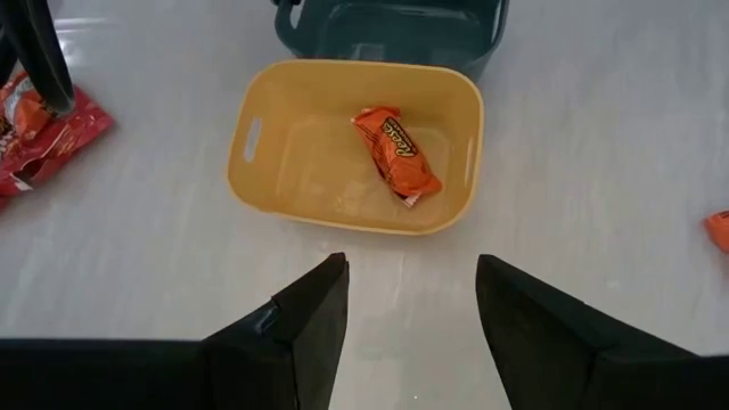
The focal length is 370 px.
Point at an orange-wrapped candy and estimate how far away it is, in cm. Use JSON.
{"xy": [396, 148], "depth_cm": 25.4}
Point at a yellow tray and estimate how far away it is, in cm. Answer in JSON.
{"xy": [273, 171], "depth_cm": 27.6}
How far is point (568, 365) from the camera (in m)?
0.061
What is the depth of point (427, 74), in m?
0.231
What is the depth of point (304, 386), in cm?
6.6
